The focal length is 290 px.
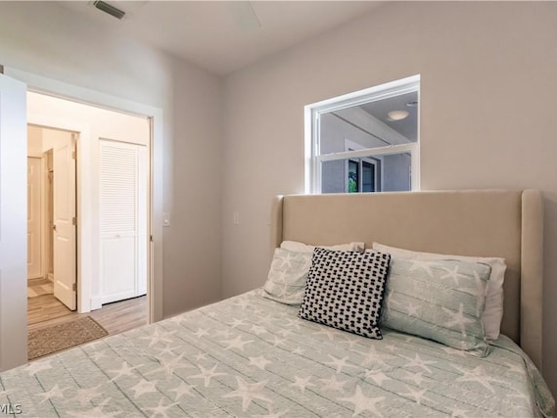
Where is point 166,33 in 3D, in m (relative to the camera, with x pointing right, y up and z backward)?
(-0.95, 1.48, -2.42)

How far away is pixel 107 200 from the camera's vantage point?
3497mm

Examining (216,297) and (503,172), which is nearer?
(503,172)

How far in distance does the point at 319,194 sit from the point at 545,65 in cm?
150

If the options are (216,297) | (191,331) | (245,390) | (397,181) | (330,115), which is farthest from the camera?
(216,297)

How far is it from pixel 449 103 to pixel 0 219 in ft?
9.45

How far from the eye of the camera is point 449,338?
134 cm

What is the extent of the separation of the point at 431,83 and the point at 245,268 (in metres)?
2.24

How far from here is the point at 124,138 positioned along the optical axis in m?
3.57

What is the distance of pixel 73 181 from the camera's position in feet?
10.6

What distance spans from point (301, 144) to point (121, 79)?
1.61 meters

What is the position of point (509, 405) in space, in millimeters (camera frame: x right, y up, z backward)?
(736, -630, -964)

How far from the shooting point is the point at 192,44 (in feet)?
8.50

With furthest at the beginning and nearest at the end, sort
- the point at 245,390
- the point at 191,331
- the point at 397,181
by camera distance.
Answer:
the point at 397,181
the point at 191,331
the point at 245,390

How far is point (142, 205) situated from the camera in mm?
3837

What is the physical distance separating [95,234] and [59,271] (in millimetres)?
826

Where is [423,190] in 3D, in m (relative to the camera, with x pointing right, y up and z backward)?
(0.95, 0.12, -1.96)

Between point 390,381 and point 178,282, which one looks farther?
point 178,282

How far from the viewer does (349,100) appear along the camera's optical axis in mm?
2391

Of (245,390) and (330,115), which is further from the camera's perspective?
(330,115)

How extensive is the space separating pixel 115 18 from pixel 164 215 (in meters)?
1.64

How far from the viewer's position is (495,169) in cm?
174

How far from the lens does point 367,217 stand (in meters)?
2.05
